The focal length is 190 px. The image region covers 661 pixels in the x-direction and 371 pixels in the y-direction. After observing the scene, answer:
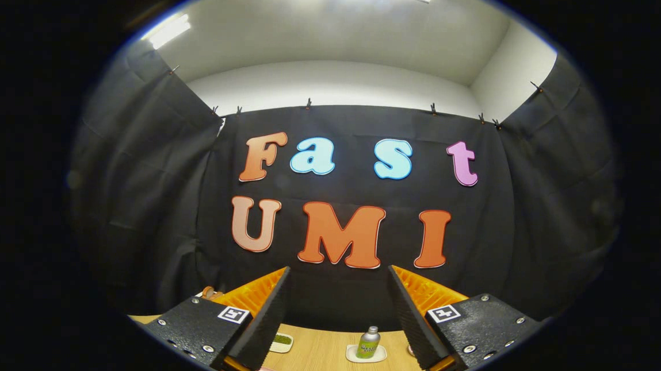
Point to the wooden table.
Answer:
[320, 362]

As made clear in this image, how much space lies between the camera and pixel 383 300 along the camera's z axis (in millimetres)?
638

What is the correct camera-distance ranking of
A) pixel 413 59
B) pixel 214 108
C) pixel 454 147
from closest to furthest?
pixel 454 147 < pixel 214 108 < pixel 413 59

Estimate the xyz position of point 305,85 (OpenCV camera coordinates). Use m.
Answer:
(-0.274, -1.206, 1.704)

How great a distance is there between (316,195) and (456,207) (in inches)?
24.90

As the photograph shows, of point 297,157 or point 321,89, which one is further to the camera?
point 321,89

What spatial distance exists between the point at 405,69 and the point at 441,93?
571 mm

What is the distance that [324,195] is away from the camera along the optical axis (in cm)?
81.6

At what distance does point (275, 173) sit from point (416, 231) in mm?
716

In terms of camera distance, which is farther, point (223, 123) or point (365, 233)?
point (223, 123)

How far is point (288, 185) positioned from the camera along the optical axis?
0.863 meters

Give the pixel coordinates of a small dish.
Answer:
[281, 346]

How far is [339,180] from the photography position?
2.714 ft

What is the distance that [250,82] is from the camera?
1775 mm

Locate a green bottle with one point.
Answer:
(368, 343)

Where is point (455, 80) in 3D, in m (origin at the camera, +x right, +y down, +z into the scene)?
(1.609, -1.631, 1.676)

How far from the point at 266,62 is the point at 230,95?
0.728 meters

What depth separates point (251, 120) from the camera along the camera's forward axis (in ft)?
3.611

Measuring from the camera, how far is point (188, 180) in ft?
2.837

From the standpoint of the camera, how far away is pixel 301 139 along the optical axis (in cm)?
95.1
